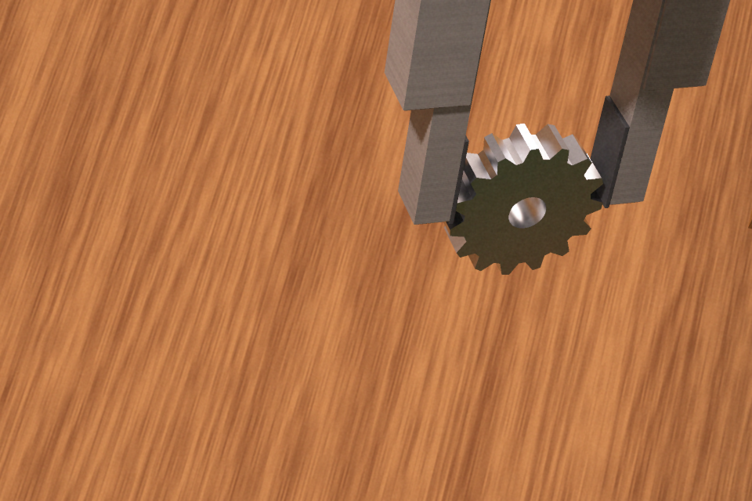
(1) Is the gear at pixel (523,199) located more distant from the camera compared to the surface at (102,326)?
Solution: Nope.
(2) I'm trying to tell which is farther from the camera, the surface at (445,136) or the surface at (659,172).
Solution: The surface at (659,172).
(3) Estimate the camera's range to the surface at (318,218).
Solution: 2.00m.
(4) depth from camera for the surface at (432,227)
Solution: 2.00m.
